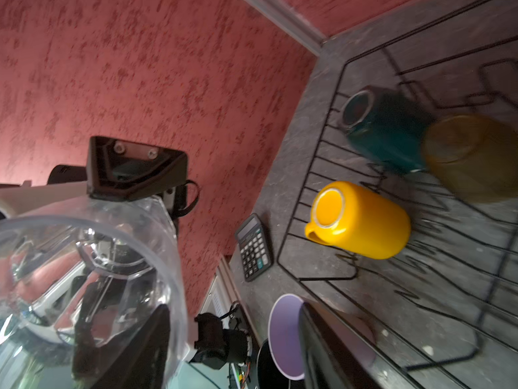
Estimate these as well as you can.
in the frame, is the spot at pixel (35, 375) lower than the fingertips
yes
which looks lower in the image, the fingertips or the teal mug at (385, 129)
the fingertips
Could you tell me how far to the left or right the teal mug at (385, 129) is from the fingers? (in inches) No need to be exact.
right: 7 in
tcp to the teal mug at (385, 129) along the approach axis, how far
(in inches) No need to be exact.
~8 in
